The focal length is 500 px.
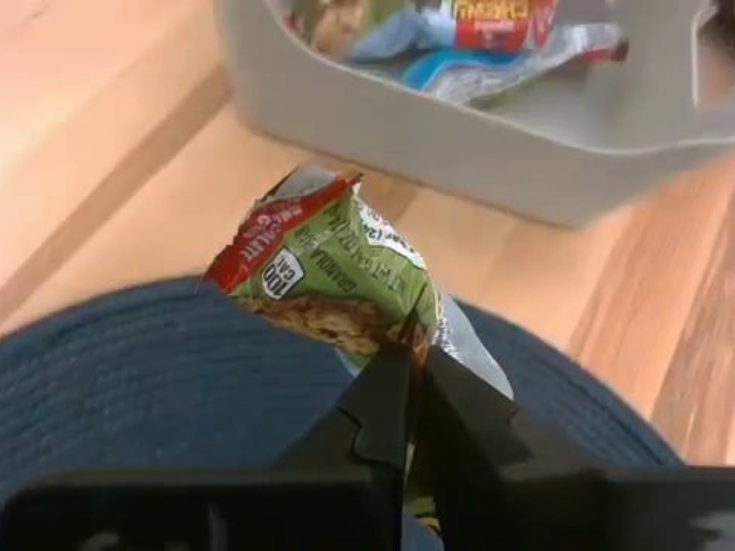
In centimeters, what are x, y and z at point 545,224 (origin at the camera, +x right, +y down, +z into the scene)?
(8.1, -2.3, 22.7)

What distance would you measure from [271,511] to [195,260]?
6.52 inches

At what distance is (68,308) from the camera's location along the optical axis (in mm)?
172

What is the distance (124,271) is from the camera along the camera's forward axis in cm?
18.2

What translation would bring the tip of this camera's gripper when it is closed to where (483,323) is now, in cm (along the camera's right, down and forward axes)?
(3.8, 0.0, 9.3)

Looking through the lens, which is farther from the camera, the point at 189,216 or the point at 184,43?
the point at 184,43

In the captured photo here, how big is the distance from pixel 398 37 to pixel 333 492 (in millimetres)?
218

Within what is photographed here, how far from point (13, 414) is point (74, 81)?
0.13 m

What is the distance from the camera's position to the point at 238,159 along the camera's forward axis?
0.21m

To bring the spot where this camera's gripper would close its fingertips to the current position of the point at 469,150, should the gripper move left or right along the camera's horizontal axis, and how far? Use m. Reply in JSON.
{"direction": "right", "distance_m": 0.029}

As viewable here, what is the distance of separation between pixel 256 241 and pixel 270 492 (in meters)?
0.07

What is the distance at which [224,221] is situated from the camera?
197 mm

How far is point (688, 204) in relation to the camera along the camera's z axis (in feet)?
0.82

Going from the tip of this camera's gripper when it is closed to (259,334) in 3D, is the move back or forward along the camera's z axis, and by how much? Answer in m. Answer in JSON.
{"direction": "forward", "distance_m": 0.073}

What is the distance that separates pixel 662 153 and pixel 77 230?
0.686ft

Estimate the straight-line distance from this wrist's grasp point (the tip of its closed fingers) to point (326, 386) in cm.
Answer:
7.8

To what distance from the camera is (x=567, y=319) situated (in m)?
0.21

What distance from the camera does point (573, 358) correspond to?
0.674 feet

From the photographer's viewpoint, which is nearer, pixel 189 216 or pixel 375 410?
pixel 375 410

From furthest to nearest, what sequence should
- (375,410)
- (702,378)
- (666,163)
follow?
1. (702,378)
2. (666,163)
3. (375,410)

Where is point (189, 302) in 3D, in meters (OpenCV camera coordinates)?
(-0.066, 0.010, 0.181)

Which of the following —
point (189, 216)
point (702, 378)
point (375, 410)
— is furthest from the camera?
point (702, 378)

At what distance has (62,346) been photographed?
167mm

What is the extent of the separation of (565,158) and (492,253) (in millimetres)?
52

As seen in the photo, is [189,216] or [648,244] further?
[648,244]

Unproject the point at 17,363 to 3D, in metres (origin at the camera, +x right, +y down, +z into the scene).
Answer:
(-0.117, 0.029, 0.163)

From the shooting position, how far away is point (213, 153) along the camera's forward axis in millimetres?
206
